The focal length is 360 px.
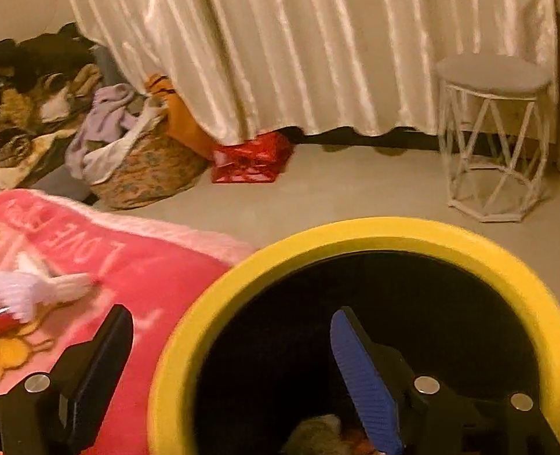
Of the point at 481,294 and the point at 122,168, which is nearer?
the point at 481,294

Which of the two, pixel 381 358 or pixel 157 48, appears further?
pixel 157 48

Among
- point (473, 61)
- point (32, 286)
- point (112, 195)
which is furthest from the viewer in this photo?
point (112, 195)

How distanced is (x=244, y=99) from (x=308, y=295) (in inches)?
51.95

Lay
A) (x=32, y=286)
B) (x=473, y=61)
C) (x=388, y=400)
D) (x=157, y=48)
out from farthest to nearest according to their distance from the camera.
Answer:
1. (x=157, y=48)
2. (x=473, y=61)
3. (x=32, y=286)
4. (x=388, y=400)

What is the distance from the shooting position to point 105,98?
4.659 feet

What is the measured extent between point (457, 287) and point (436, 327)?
0.144ft

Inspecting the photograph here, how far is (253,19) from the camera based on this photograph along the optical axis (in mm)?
1228

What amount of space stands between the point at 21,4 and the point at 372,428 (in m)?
3.117

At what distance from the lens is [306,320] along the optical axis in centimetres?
30.4

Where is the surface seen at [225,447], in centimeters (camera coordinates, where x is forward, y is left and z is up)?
(23.8, 3.7, -17.3)

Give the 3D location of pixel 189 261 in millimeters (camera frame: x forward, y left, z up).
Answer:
(345, 90, -34)

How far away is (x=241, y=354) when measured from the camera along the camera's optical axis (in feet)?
0.883

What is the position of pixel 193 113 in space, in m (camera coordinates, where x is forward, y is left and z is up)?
(1.449, 0.367, 0.495)

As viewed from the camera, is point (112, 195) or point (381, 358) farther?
point (112, 195)

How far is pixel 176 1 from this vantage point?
1184 millimetres

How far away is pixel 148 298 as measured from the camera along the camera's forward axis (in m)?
0.314

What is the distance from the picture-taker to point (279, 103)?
144.1cm

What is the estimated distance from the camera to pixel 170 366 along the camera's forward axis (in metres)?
0.218

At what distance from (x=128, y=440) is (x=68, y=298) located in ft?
0.588

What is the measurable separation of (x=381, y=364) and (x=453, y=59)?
1.120 meters

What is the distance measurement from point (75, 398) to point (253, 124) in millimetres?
1536

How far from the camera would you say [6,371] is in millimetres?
259
